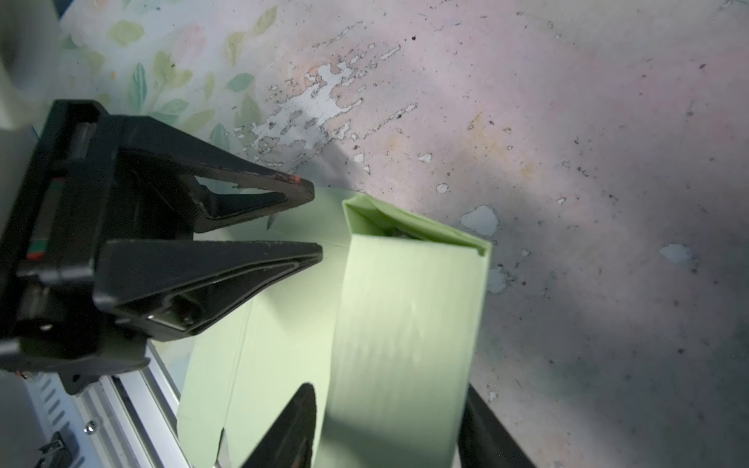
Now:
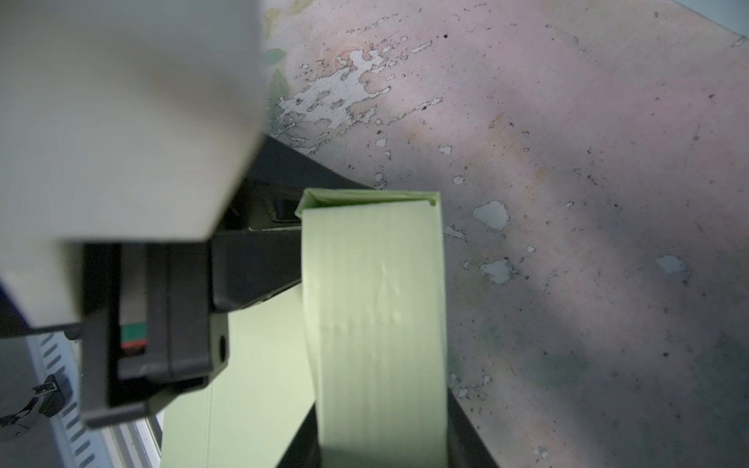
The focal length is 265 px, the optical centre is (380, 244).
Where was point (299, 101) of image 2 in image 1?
[271, 124]
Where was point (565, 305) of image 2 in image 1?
[567, 309]
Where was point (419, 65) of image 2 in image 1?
[390, 72]
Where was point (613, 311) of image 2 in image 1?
[619, 310]
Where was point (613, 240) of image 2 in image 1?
[612, 234]
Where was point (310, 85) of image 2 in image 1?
[281, 107]
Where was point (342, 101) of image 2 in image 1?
[315, 119]
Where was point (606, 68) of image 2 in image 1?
[585, 50]
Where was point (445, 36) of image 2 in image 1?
[413, 38]
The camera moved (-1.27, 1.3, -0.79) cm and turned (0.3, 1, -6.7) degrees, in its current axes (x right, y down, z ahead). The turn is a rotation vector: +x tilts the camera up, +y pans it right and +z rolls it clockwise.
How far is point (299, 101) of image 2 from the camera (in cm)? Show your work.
Match in image 1: (271, 124)
Lens distortion: small, but non-square pixels can throw off triangulation
Depth ≈ 22.2 cm
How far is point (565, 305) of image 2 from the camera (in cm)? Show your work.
Match in image 1: (567, 309)
Lens distortion: small
With the camera's turn undone = (567, 309) rotated by (-0.3, -1, 6.7) degrees = (552, 331)
Shift in y = 331 − 305 = 26 px
Pixels from centre = 331 − 244 = 87 px
Depth = (focal length × move down − pixels from centre × move ahead) ÷ shift = (265 × 1.3 − 87 × (-0.79)) ÷ 26 = (344.5 − (-68.73)) ÷ 26 = 413.23 ÷ 26 = 15.9 cm
